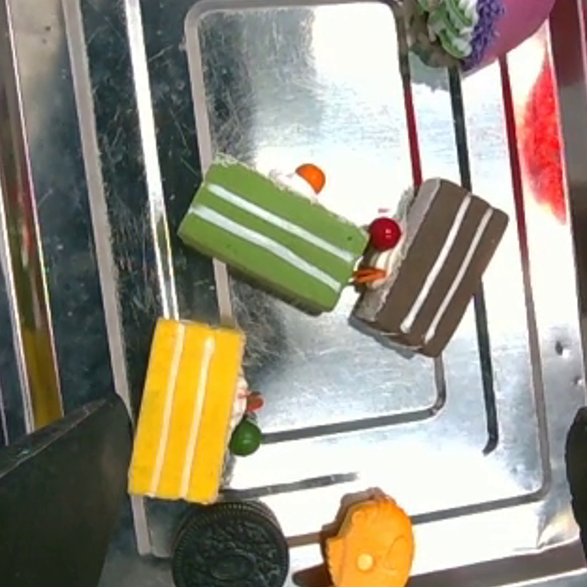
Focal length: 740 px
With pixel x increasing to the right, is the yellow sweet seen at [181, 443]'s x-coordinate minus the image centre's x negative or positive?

negative

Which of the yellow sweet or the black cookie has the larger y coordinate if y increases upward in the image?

the yellow sweet

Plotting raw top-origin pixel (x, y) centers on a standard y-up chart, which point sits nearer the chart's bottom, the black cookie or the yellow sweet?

the yellow sweet

